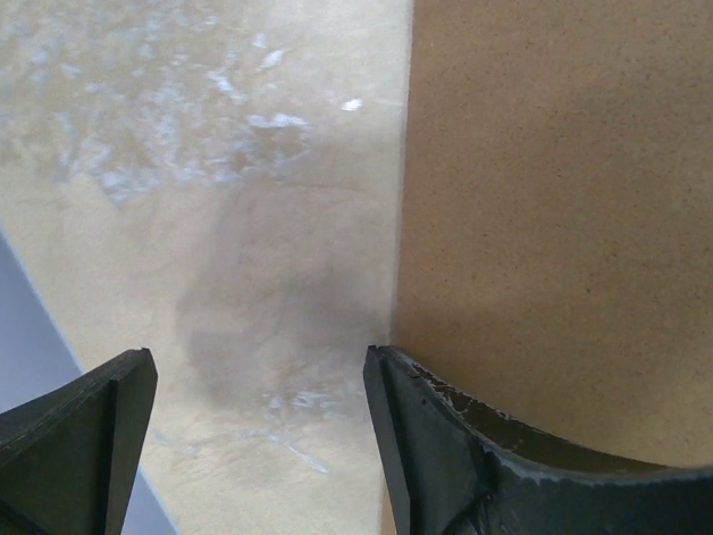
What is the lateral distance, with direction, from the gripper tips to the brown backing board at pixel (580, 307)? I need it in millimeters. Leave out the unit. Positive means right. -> 85
